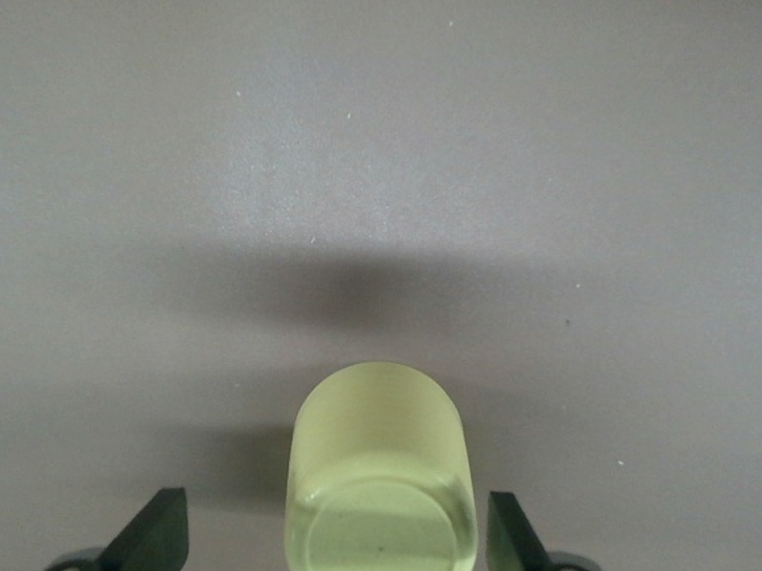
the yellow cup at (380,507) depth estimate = 140 millimeters
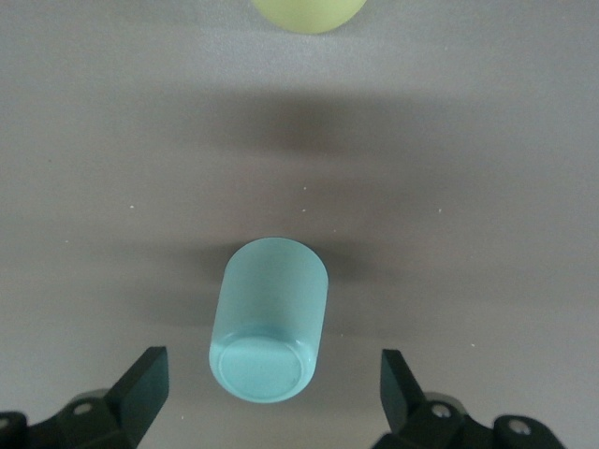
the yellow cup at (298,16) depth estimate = 170 millimeters
